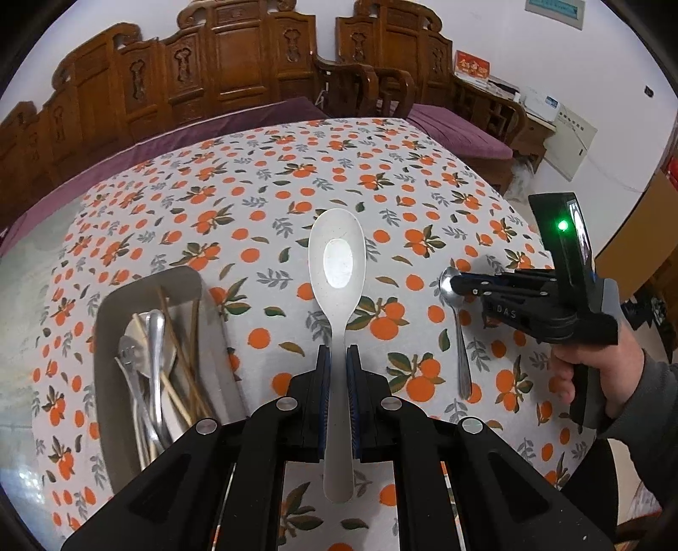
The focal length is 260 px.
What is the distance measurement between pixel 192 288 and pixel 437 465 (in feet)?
0.786

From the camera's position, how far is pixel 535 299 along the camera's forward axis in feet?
0.506

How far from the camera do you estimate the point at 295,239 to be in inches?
11.84

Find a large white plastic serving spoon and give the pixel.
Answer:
[337, 270]

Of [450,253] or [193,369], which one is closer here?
[193,369]

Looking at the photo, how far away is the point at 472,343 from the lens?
0.240 meters

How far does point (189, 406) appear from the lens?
0.586 feet

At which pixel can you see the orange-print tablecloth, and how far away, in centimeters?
(254, 198), 34.3 centimeters

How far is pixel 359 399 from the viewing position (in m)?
0.084

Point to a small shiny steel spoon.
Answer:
(455,322)

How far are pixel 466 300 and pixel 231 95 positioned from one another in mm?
1186

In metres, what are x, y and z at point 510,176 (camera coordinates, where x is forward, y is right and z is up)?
(0.996, 0.853, 0.553)

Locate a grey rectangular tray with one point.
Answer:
(106,322)

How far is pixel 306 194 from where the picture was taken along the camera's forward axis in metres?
0.353

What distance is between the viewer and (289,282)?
267mm

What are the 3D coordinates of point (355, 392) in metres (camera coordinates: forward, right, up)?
(0.089, 0.006, -0.038)

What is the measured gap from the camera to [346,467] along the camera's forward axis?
105 mm

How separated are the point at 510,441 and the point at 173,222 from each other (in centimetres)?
48.8

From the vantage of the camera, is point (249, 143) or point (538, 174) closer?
point (249, 143)

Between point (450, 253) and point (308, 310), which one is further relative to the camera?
point (450, 253)

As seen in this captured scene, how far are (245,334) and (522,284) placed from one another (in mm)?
275
